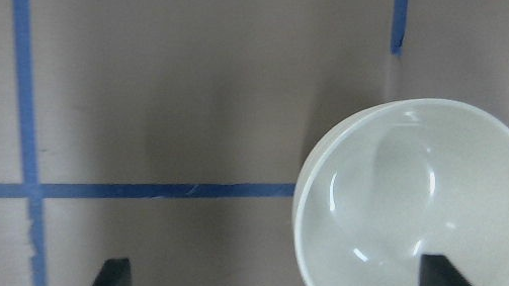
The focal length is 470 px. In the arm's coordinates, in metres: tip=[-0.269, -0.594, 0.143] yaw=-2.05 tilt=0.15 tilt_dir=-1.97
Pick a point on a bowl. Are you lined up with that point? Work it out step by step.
Bowl: at (411, 177)
Going straight down, the gripper lands at: (220, 159)
Offset right in the image ~ 0.136 m
Offset up in the image ~ -0.018 m
Image right, in the arm's axes = (cos(yaw), sin(yaw)) = (cos(-2.05), sin(-2.05)) = (-0.461, -0.887)
Image up, in the arm's axes = (-sin(yaw), cos(yaw)) = (0.887, -0.461)
Move = offset right * image right + offset up * image up = 0.136 * (-0.461, -0.887) + (-0.018) * (0.887, -0.461) = (-0.079, -0.112) m
Goal = tip + move = (-0.269, -0.594) + (-0.079, -0.112) = (-0.348, -0.706) m
Distance to move = sqrt((-0.079)**2 + (-0.112)**2) = 0.137 m
Lined up (within 0.02 m)? 0.137 >= 0.02, so no
